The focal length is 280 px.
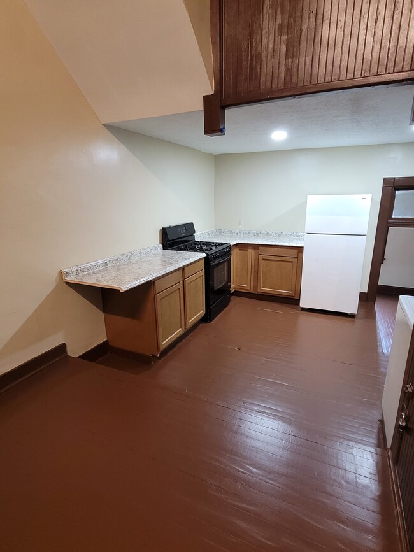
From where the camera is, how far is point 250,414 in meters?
2.05

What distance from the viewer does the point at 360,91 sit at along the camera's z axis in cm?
195

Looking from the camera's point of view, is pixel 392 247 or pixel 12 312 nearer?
pixel 12 312

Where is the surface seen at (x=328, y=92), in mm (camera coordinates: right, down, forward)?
(822, -1247, 1898)

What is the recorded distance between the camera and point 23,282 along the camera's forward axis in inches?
83.0

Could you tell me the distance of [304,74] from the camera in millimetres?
1902

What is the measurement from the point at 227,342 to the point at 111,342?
126 cm

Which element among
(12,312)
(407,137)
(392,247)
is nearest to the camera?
(12,312)

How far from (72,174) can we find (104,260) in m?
0.83

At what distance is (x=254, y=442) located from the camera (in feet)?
5.86

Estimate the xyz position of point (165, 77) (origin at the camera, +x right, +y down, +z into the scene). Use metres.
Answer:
(-0.31, -1.50, 2.12)

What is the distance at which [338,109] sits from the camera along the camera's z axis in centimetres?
234

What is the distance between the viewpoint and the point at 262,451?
1717 mm

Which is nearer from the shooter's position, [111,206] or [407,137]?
[111,206]

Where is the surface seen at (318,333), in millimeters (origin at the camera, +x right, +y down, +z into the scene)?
(1360, 697, 3408)

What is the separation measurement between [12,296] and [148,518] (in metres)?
1.68

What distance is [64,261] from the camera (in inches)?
94.6

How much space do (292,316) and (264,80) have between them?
9.31 feet

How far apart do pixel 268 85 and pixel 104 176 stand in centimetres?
164

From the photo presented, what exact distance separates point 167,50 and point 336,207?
8.86ft

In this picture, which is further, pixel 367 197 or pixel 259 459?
pixel 367 197

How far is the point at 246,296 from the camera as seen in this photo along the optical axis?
183 inches

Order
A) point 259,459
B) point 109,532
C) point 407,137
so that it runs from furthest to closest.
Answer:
point 407,137 > point 259,459 > point 109,532
